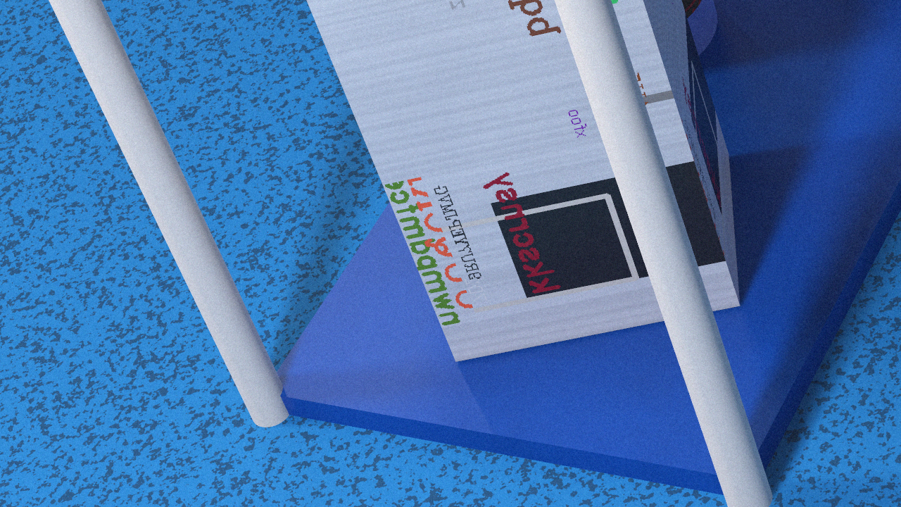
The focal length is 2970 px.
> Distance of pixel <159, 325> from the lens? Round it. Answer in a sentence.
Its depth is about 90 cm.
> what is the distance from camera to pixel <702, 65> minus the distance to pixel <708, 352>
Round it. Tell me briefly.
Something like 17 cm.
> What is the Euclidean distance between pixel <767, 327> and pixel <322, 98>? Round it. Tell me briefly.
Approximately 21 cm.
